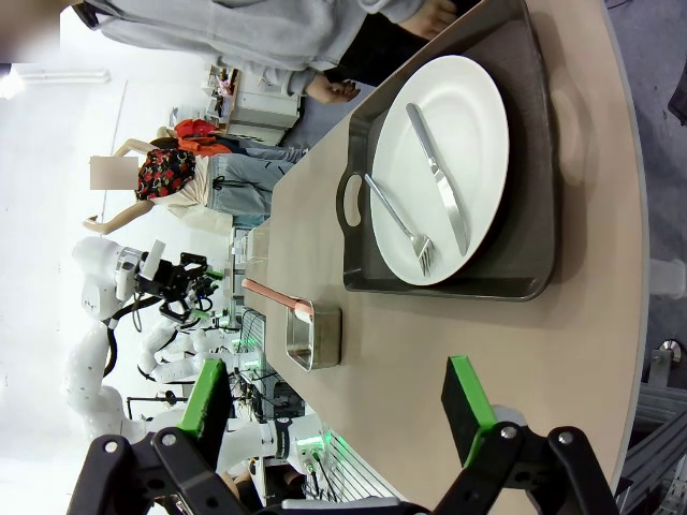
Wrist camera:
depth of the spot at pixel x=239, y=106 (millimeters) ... 3649
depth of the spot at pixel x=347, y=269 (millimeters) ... 606
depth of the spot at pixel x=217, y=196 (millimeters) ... 1807
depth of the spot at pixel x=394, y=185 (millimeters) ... 498
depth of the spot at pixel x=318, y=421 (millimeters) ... 1135
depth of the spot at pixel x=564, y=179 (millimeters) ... 271
